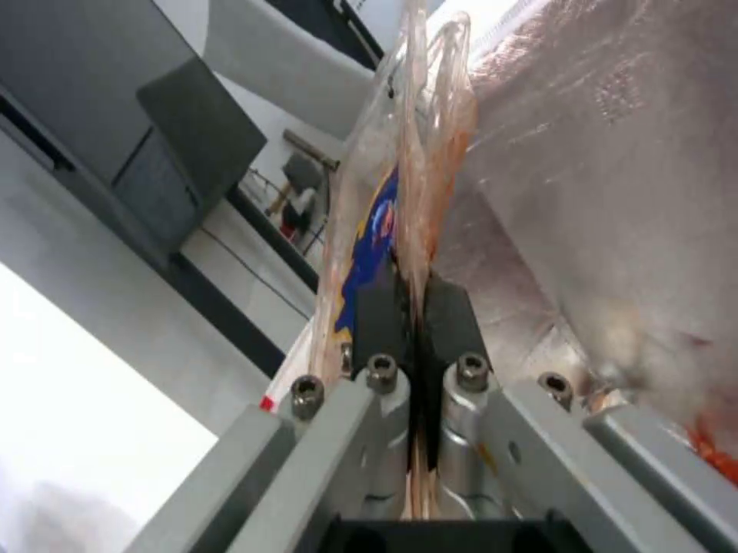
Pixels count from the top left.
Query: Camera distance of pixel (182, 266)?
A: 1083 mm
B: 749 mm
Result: B
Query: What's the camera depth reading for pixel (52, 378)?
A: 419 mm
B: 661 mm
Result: B
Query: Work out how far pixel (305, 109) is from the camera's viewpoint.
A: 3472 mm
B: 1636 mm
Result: B
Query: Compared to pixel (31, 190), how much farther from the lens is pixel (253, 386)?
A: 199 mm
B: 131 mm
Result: A
